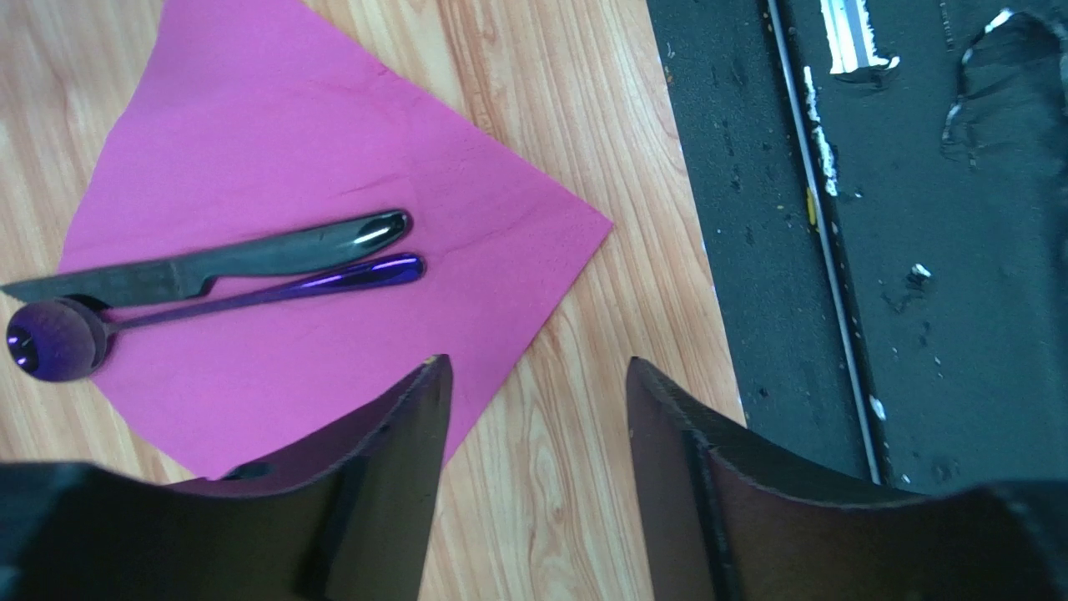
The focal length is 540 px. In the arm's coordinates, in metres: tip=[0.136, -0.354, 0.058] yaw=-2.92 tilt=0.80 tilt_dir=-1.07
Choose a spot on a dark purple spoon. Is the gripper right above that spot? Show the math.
Dark purple spoon: pixel (61, 335)
Spot straight below the gripper: (577, 344)
Offset right in the image ≈ -0.223 m
Offset up in the image ≈ -0.004 m
Image right, in the arm's axes = (cos(yaw), sin(yaw)) = (cos(-2.92), sin(-2.92)) = (-0.976, -0.220)
Image up, in the arm's axes = (-sin(yaw), cos(yaw)) = (0.220, -0.976)
Move = offset right × image right + offset up × image up = -0.223 × (-0.976, -0.220) + (-0.004) × (0.220, -0.976) = (0.217, 0.053) m
Target = tip + move = (0.136, -0.354) + (0.217, 0.053) = (0.353, -0.301) m
Length of the move = √(0.217² + 0.053²) = 0.223 m
Lined up (within 0.02 m)? 0.223 ≥ 0.02, so no
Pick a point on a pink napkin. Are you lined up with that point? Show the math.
Pink napkin: pixel (276, 138)
Spot straight below the gripper: (577, 344)
Offset right in the image ≈ -0.120 m
Offset up in the image ≈ 0.076 m
Image right, in the arm's axes = (cos(yaw), sin(yaw)) = (cos(-2.92), sin(-2.92)) = (-0.976, -0.220)
Image up, in the arm's axes = (-sin(yaw), cos(yaw)) = (0.220, -0.976)
Move = offset right × image right + offset up × image up = -0.120 × (-0.976, -0.220) + 0.076 × (0.220, -0.976) = (0.134, -0.048) m
Target = tip + move = (0.136, -0.354) + (0.134, -0.048) = (0.270, -0.402) m
Length of the move = √(0.134² + (-0.048)²) = 0.142 m
Lined up (within 0.02 m)? 0.142 ≥ 0.02, so no
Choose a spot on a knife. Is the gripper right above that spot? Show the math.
Knife: pixel (146, 282)
Spot straight below the gripper: (577, 344)
Offset right in the image ≈ -0.190 m
Offset up in the image ≈ 0.018 m
Image right, in the arm's axes = (cos(yaw), sin(yaw)) = (cos(-2.92), sin(-2.92)) = (-0.976, -0.220)
Image up, in the arm's axes = (-sin(yaw), cos(yaw)) = (0.220, -0.976)
Move = offset right × image right + offset up × image up = -0.190 × (-0.976, -0.220) + 0.018 × (0.220, -0.976) = (0.189, 0.024) m
Target = tip + move = (0.136, -0.354) + (0.189, 0.024) = (0.325, -0.330) m
Length of the move = √(0.189² + 0.024²) = 0.191 m
Lined up (within 0.02 m)? 0.191 ≥ 0.02, so no
